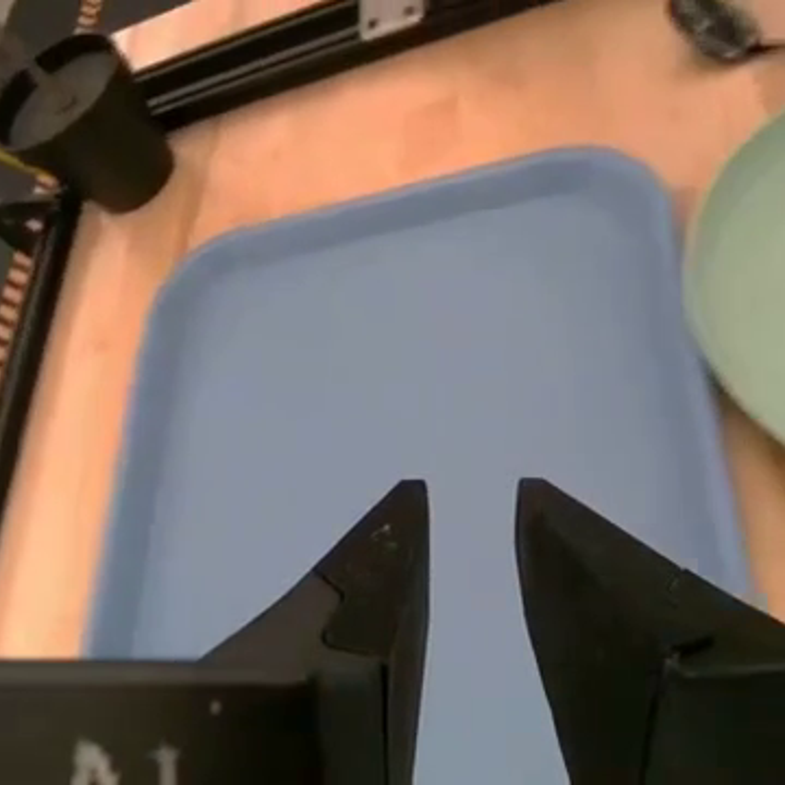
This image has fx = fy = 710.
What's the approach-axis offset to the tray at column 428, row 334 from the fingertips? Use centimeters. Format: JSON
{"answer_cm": 32.1}
